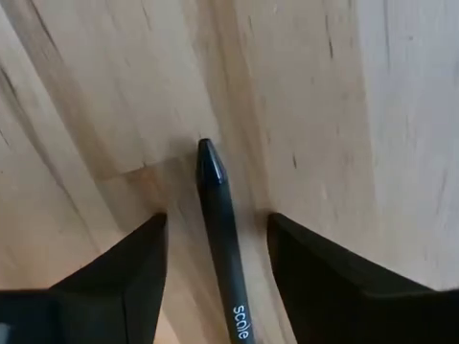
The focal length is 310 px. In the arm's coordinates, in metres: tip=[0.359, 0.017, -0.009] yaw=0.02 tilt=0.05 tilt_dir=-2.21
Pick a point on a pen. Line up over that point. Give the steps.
Pen: at (218, 222)
Spot straight below the gripper: (220, 226)
Error right in the image ≈ -0.002 m
Error up in the image ≈ 0.005 m
Image right, in the arm's axes = (cos(yaw), sin(yaw)) = (cos(0.02), sin(0.02)) = (1.000, 0.020)
Image up, in the arm's axes = (-sin(yaw), cos(yaw)) = (-0.020, 1.000)
Move = error right * image right + error up * image up = -0.002 * (1.000, 0.020) + 0.005 * (-0.020, 1.000) = (-0.002, 0.005) m
Target = tip + move = (0.359, 0.017) + (-0.002, 0.005) = (0.357, 0.022) m
Length of the move = sqrt((-0.002)^2 + 0.005^2) = 0.005 m
Lined up before the move (within 0.02 m)? 0.005 < 0.02, so yes
